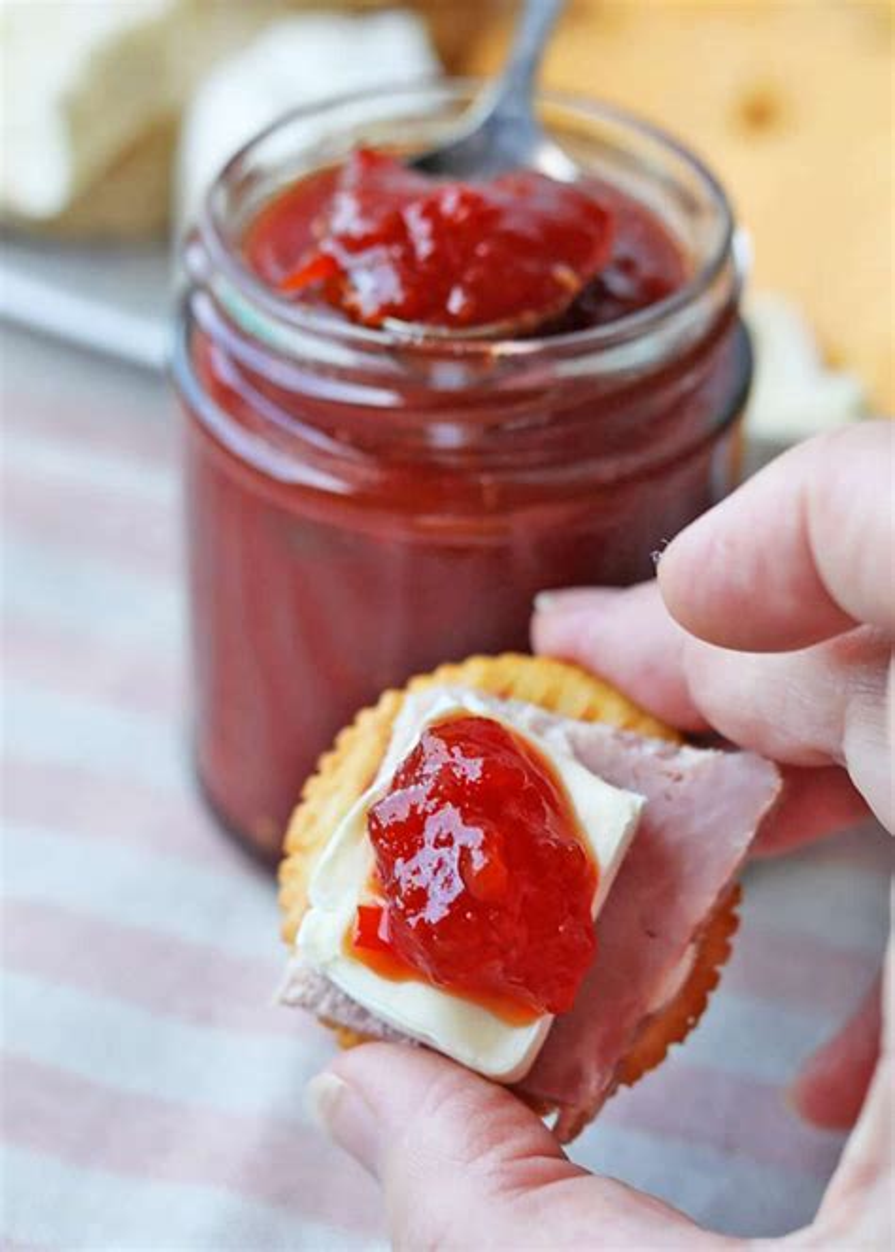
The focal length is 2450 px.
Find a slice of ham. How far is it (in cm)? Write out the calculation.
Location: (633, 909)
Endpoints: (520, 1090), (735, 754)
Apparent size = √((735 − 520)² + (1090 − 754)²) = 399 px
Actual size ≈ 4.3 cm
Depth = focal length × actual size ÷ apparent size = 2450 × 4.3 ÷ 399 = 26.4 cm
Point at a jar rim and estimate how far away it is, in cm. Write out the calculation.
Location: (446, 337)
Endpoints: (204, 242), (733, 246)
Apparent size = √((733 − 204)² + (246 − 242)²) = 529 px
Actual size ≈ 6.2 cm
Depth = focal length × actual size ÷ apparent size = 2450 × 6.2 ÷ 529 = 28.7 cm
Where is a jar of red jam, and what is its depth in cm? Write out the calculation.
Location: (429, 435)
Endpoints: (197, 752), (684, 152)
Apparent size = √((684 − 197)² + (752 − 152)²) = 773 px
Actual size ≈ 9.4 cm
Depth = focal length × actual size ÷ apparent size = 2450 × 9.4 ÷ 773 = 29.8 cm
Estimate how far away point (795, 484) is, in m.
0.227
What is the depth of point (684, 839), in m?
0.267
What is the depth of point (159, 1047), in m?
0.322
